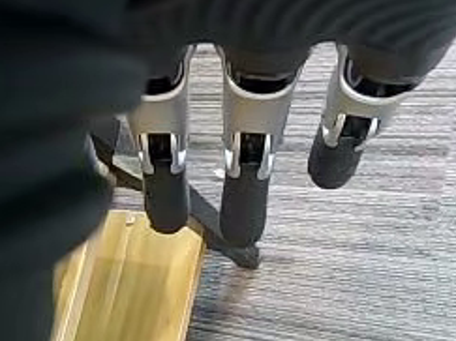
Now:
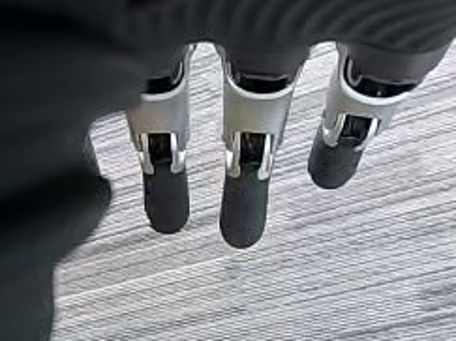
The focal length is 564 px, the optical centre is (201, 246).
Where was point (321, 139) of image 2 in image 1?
on the gripper
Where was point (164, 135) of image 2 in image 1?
on the gripper
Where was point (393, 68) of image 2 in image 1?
on the gripper
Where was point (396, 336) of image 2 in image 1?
out of view
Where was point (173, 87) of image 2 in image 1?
on the gripper
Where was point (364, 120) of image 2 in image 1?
on the gripper
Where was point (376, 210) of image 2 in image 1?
out of view
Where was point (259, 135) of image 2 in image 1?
on the gripper
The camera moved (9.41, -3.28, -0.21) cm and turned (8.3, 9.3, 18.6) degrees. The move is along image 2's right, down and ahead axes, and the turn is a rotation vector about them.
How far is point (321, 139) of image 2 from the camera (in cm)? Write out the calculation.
Same point in image 1: it moves with the camera, so can't triangulate
Depth by eye ≈ 15.2 cm
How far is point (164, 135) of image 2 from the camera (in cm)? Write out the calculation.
Same point in image 1: it moves with the camera, so can't triangulate
Depth by eye ≈ 13.2 cm
